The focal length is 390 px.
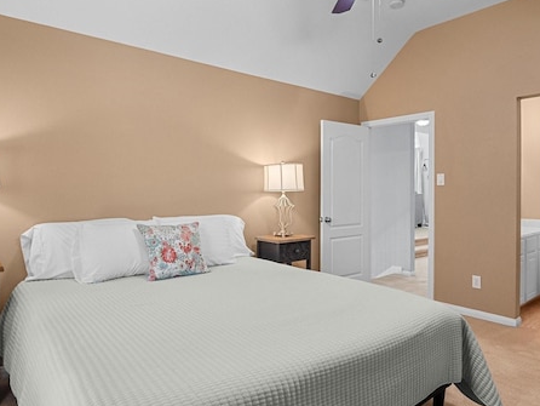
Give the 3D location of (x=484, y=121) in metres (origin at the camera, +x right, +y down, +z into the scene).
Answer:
(2.07, -0.79, 3.85)

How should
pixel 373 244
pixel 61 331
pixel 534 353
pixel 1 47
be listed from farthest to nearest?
1. pixel 373 244
2. pixel 534 353
3. pixel 1 47
4. pixel 61 331

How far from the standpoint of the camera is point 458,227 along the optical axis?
406 cm

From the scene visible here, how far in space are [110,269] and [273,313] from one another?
1.22 m

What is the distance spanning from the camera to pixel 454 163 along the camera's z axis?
4086 millimetres

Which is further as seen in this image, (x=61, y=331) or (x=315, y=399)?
(x=61, y=331)

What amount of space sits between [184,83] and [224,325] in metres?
2.44

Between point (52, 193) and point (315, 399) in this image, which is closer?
point (315, 399)

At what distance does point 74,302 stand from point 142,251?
2.28 feet

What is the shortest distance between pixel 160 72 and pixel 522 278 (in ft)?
13.4

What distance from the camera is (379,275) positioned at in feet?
18.7

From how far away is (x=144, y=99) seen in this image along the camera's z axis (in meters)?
3.23

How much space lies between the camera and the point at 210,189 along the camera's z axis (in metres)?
3.68

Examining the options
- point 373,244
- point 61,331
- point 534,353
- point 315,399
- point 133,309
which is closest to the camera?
point 315,399

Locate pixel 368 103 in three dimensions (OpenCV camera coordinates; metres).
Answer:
(1.23, -1.24, 4.93)

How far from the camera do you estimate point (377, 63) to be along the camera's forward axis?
15.0 feet

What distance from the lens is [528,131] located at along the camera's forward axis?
188 inches

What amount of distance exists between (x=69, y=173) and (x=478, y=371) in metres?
2.89

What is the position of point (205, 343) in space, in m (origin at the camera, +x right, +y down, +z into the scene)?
(-0.25, 0.54, 1.52)

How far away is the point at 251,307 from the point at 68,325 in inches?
32.6

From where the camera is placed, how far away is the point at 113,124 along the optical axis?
3.07m

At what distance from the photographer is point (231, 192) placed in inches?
151

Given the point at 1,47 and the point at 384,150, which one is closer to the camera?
the point at 1,47
